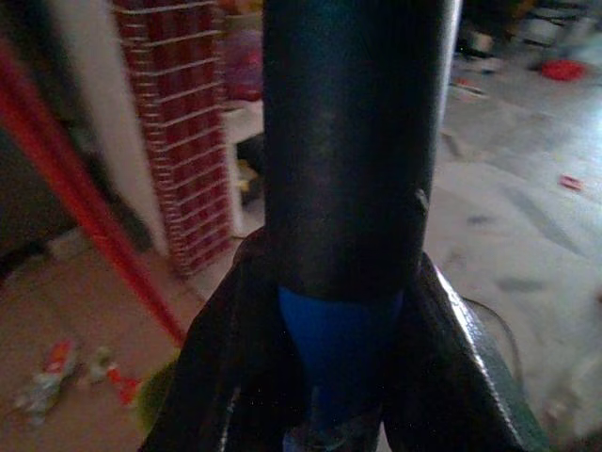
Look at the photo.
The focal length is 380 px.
Determine whether the point at (x=323, y=436) is located at a distance greater than 4 in from the camera. Return JSON.
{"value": false}

Looking at this photo, would you say the point at (x=193, y=258) is nearer to the camera than the point at (x=413, y=272)? Return JSON.
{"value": false}

Tell which is farther away: the point at (x=420, y=314) or the point at (x=571, y=381). Return JSON.
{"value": "point at (x=571, y=381)"}

Next, the distance between the point at (x=195, y=267) and the point at (x=420, y=314). Use inches. Return JSON.
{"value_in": 40.6}

